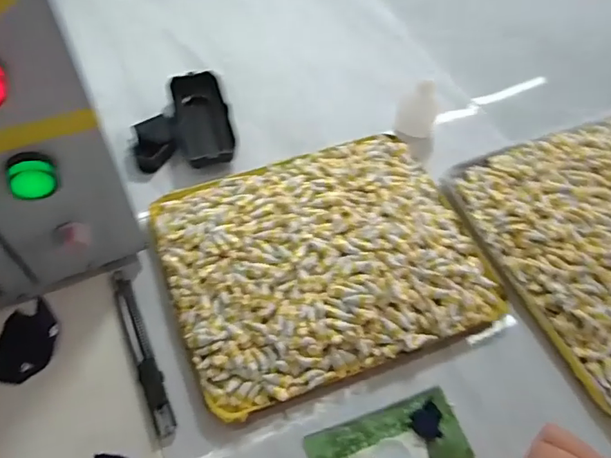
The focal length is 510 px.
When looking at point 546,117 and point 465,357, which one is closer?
point 465,357

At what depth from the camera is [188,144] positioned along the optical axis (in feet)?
1.545

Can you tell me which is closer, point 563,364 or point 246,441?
point 246,441

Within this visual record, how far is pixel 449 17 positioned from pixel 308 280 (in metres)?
0.411

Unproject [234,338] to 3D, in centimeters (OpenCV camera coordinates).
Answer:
(-5.1, 7.9, 36.4)

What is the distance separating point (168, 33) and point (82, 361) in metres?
0.379

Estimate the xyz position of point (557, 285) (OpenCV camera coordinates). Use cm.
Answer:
(19.2, 4.4, 40.1)

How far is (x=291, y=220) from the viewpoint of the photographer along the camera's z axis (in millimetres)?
411

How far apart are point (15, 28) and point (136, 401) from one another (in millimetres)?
255

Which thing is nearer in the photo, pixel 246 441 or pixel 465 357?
pixel 246 441

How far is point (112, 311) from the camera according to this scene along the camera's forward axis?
15.36 inches

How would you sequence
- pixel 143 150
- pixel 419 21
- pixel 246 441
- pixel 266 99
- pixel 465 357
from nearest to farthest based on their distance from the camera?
pixel 246 441
pixel 465 357
pixel 143 150
pixel 266 99
pixel 419 21

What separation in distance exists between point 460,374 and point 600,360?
10.1 centimetres

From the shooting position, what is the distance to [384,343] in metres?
0.375

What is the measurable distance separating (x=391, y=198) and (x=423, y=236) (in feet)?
0.147

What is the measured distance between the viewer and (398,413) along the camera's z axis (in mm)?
362

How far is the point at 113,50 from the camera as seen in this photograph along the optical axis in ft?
1.773

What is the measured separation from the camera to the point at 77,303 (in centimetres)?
39.1

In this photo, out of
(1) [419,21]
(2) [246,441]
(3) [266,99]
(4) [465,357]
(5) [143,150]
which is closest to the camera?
(2) [246,441]

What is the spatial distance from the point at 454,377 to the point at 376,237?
11.8 centimetres

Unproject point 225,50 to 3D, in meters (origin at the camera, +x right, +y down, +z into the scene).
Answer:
(-0.090, -0.200, 0.565)

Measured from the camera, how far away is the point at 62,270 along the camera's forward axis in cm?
37.5

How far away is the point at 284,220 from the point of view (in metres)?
0.412
